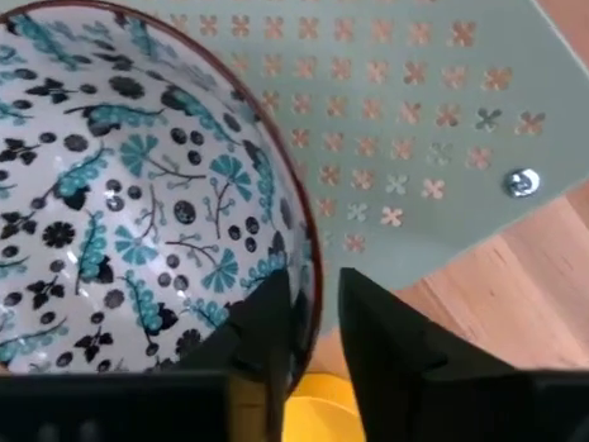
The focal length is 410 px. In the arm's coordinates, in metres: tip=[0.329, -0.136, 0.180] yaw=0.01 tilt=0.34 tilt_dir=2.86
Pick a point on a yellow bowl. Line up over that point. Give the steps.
Yellow bowl: at (323, 418)
Going straight down, the gripper lands at: (317, 284)
Error right in the picture ≈ -0.034 m
Error up in the picture ≈ -0.216 m
Picture right, in the arm's axes = (cos(yaw), sin(yaw)) = (cos(0.01), sin(0.01)) = (1.000, 0.010)
Picture up, in the arm's axes = (-sin(yaw), cos(yaw)) = (-0.010, 1.000)
Move = error right × picture right + error up × picture up = -0.034 × (1.000, 0.010) + (-0.216) × (-0.010, 1.000) = (-0.032, -0.216) m
New position = tip + move = (0.329, -0.136) + (-0.032, -0.216) = (0.297, -0.352) m
Length of the move = √((-0.032)² + (-0.216)²) = 0.218 m
Lined up before moving (within 0.02 m)? 0.218 ≥ 0.02, so no
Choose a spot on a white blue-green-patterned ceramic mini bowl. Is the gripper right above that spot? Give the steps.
White blue-green-patterned ceramic mini bowl: at (117, 212)
Going straight down, the gripper lands at: (317, 284)
Error right in the picture ≈ -0.091 m
Error up in the picture ≈ 0.004 m
Picture right, in the arm's axes = (cos(yaw), sin(yaw)) = (cos(0.01), sin(0.01)) = (1.000, 0.010)
Picture up, in the arm's axes = (-sin(yaw), cos(yaw)) = (-0.010, 1.000)
Move = error right × picture right + error up × picture up = -0.091 × (1.000, 0.010) + 0.004 × (-0.010, 1.000) = (-0.091, 0.003) m
New position = tip + move = (0.329, -0.136) + (-0.091, 0.003) = (0.238, -0.133) m
Length of the move = √((-0.091)² + 0.003²) = 0.091 m
Lined up (within 0.02 m)? 0.091 ≥ 0.02, so no
